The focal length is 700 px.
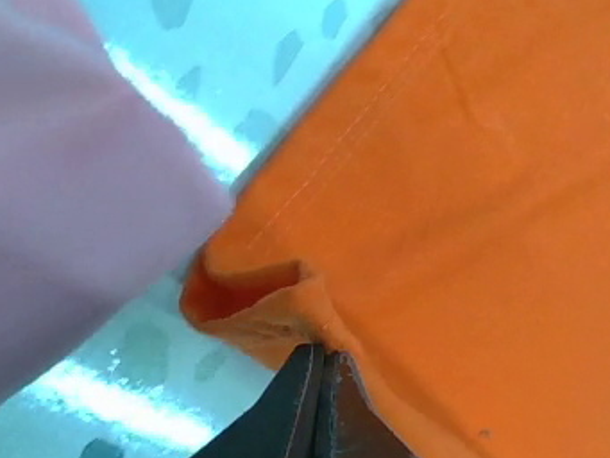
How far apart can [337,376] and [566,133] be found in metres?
0.161

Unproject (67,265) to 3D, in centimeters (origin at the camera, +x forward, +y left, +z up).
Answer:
(11.5, 3.8, -0.6)

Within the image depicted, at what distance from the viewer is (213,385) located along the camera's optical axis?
0.201 meters

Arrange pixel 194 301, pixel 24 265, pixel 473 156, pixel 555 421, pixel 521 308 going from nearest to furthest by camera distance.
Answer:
pixel 24 265 < pixel 194 301 < pixel 473 156 < pixel 521 308 < pixel 555 421

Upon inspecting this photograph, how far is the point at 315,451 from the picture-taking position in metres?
0.091

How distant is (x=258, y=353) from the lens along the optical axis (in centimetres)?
20.0

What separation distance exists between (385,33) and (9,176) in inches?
4.91

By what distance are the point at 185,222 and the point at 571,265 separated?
0.601ft

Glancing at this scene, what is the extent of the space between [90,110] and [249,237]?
8.5cm

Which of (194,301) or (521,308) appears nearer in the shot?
(194,301)

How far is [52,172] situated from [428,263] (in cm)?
14.0

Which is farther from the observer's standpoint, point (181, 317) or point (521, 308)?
point (521, 308)

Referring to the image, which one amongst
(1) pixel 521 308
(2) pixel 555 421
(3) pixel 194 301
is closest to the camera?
(3) pixel 194 301

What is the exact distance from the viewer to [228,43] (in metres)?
0.183

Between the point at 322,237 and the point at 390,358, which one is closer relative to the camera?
the point at 322,237

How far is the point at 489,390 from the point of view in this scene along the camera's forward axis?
25.2 centimetres

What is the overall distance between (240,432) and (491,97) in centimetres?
16.1

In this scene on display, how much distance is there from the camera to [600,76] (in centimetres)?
24.6

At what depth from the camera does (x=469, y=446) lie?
254 millimetres

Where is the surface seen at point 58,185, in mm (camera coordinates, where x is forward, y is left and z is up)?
(113, 39, 7)

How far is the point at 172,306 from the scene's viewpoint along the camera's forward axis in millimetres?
191

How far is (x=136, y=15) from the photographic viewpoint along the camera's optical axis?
0.171m

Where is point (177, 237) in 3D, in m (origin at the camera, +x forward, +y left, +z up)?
(0.124, 0.022, -0.001)
